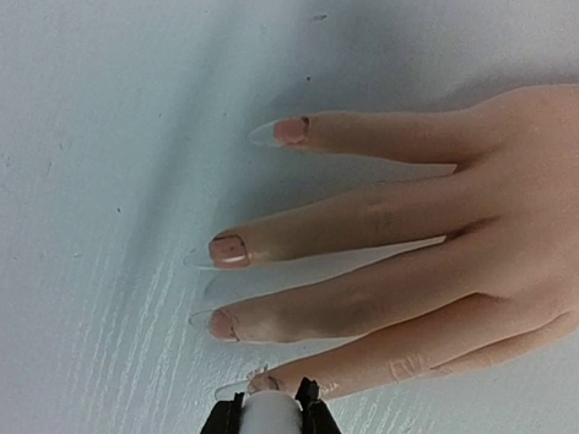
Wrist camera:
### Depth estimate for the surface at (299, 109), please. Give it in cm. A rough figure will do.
14cm

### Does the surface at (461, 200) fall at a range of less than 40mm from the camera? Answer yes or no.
no

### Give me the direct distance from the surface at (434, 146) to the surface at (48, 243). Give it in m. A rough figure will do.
0.15m

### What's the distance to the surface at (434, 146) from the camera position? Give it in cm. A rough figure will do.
11cm

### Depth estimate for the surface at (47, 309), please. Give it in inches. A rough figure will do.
6in

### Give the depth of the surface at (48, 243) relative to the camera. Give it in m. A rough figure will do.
0.15m

